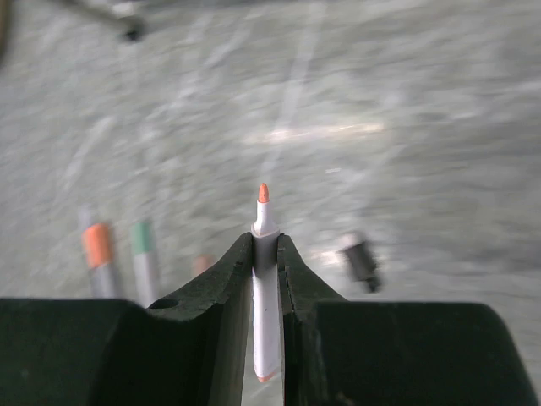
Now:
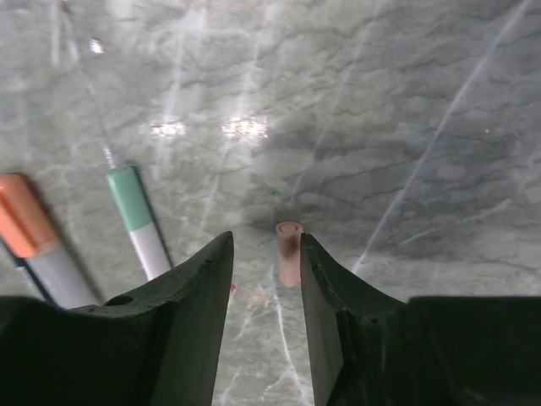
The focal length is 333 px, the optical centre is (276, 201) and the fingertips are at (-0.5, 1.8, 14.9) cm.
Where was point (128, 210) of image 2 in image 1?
[137, 243]
